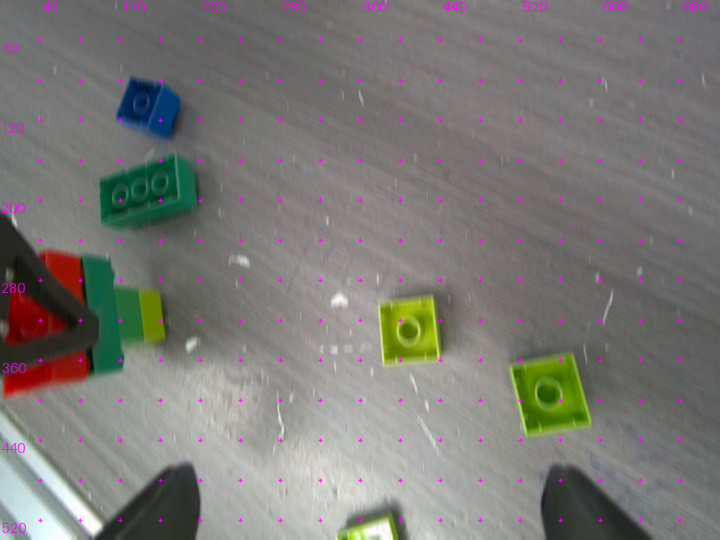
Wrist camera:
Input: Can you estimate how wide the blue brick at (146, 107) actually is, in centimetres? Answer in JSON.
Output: {"answer_cm": 4.1}
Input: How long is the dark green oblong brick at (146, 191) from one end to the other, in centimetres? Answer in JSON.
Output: {"answer_cm": 7.1}
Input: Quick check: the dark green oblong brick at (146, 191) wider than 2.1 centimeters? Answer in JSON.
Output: {"answer": true}
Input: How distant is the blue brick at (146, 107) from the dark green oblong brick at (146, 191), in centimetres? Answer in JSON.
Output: {"answer_cm": 5.9}
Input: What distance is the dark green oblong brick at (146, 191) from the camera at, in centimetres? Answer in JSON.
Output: {"answer_cm": 29.6}
